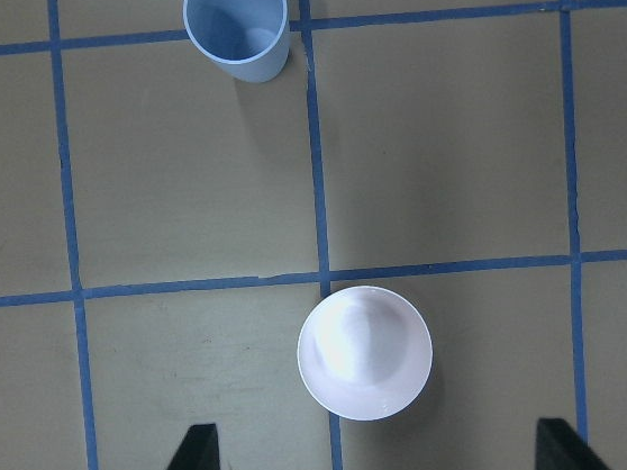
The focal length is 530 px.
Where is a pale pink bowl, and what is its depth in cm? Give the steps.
Pixel: (365, 353)
Edges: (297, 353), (433, 353)
Size in the image = 433 − 297 = 136 px
Actual size ≈ 12.0 cm
Depth = focal length × actual size ÷ size in the image = 530 × 12.0 ÷ 136 = 46.8 cm
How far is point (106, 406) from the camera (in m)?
0.508
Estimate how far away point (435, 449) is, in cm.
50.8
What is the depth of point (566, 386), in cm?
50.3
